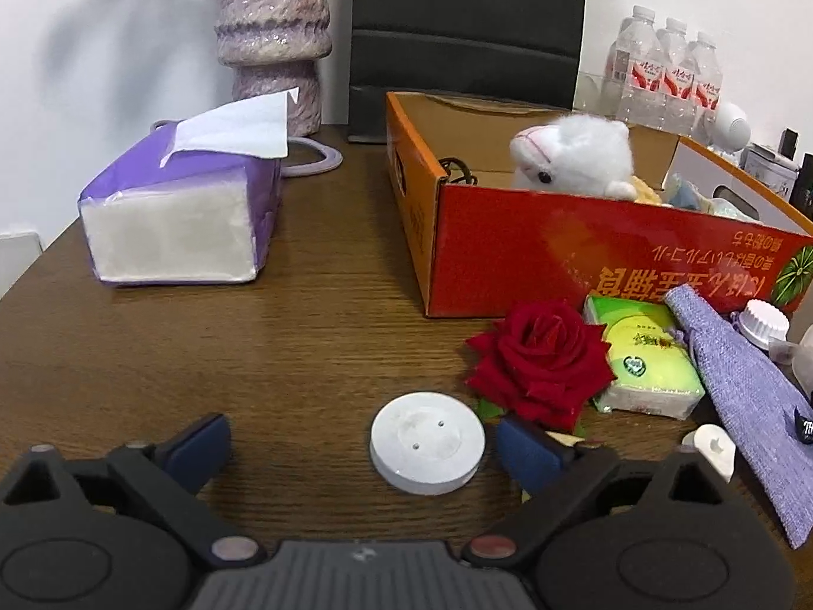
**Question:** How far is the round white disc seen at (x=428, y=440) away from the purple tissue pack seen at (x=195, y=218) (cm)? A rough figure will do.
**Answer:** Close to 16 cm.

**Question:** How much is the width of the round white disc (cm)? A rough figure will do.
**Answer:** Looks like 4 cm.

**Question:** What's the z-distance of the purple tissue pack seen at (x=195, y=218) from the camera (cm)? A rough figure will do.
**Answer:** I'd say 21 cm.

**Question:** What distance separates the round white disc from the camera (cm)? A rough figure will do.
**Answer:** Depth: 15 cm.

